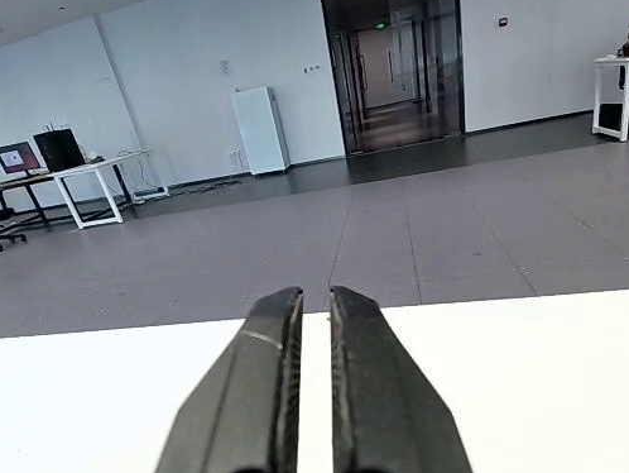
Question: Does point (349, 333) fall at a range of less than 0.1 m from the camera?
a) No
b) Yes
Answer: b)

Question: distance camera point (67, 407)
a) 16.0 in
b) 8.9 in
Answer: a)

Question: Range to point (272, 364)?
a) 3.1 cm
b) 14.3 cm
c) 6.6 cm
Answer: c)

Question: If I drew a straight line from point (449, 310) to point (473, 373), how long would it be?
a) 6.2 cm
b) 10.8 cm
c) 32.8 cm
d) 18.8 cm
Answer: b)

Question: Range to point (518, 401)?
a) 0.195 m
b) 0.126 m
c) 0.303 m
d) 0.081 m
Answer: c)

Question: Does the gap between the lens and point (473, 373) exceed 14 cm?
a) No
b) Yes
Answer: b)

